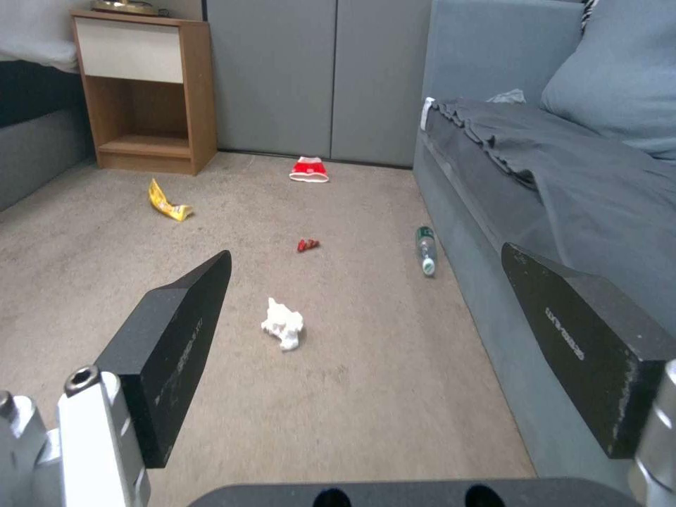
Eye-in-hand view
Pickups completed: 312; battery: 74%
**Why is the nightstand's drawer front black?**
The nightstand's drawer front is white, not black.

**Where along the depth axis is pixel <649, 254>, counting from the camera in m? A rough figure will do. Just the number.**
0.38

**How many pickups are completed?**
312 pickups

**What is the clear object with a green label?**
Bottle

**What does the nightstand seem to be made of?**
Wood or wood-effect board

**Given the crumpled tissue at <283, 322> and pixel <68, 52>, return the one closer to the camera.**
crumpled tissue at <283, 322>

